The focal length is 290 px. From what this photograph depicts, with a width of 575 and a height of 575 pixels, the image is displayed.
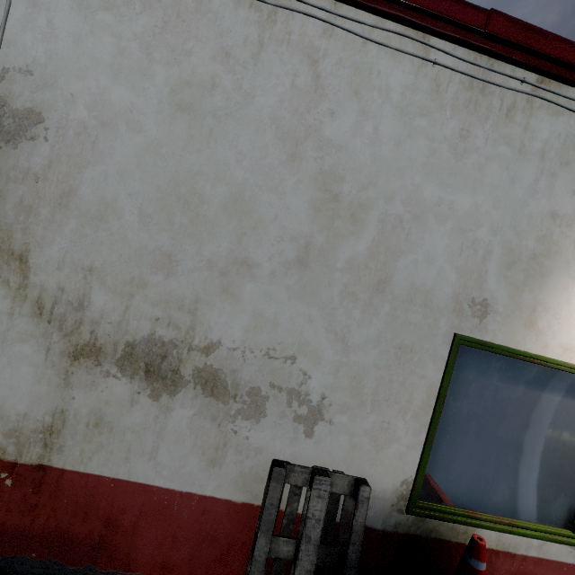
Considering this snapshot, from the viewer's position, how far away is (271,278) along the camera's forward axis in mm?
2273

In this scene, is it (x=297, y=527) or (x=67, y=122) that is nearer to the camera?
(x=67, y=122)

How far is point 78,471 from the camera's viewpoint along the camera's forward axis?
7.23 ft

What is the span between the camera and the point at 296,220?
227 centimetres

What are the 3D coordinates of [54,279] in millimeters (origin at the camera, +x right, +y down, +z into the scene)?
(-1731, -57, 2135)

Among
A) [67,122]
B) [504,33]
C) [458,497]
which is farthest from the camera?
[458,497]

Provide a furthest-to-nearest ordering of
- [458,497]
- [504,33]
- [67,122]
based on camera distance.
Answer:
1. [458,497]
2. [504,33]
3. [67,122]

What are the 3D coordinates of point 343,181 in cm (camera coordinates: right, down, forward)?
(45, -85, 229)

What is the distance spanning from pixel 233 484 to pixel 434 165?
3.06 meters

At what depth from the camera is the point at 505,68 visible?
237 centimetres

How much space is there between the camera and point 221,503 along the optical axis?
2311 mm

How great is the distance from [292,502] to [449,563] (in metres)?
1.55

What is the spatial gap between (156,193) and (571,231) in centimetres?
346

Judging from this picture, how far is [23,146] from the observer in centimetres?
208

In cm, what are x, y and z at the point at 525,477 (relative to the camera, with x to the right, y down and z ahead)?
(215, 172, 260)

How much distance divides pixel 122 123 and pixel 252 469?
285cm

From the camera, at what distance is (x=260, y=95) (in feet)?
7.25

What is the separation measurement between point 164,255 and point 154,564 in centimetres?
245

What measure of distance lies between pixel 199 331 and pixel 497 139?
290 cm

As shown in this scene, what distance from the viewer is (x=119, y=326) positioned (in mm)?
2189

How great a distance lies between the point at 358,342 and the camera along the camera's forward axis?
2355 mm

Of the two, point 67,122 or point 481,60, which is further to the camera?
point 481,60

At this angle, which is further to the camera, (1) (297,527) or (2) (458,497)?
(2) (458,497)
